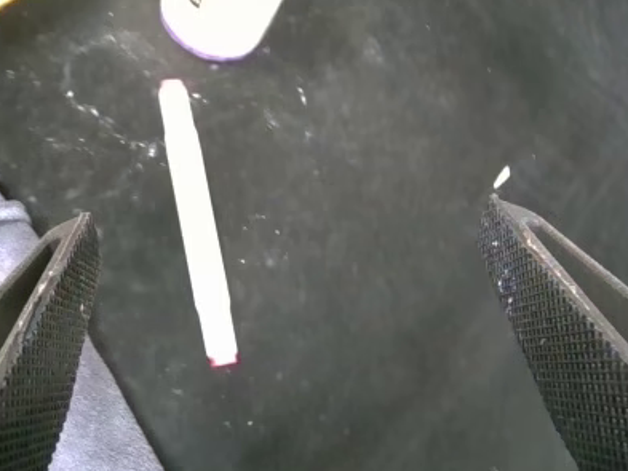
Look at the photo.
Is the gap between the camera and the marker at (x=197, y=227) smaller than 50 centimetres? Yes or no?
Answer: Yes
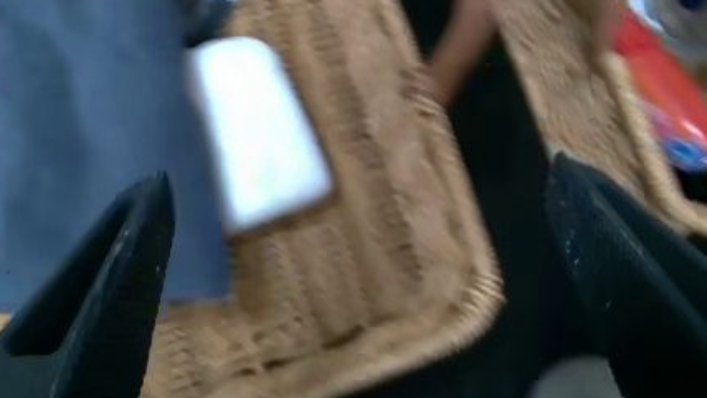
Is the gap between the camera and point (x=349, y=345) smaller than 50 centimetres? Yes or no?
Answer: Yes
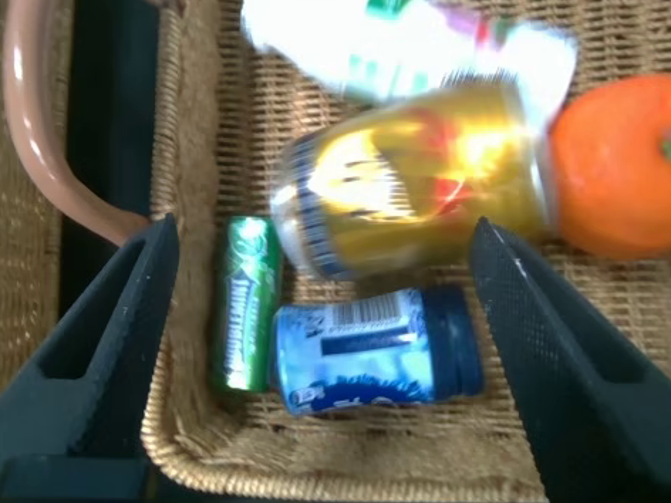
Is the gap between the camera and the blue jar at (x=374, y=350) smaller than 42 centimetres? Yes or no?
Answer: Yes
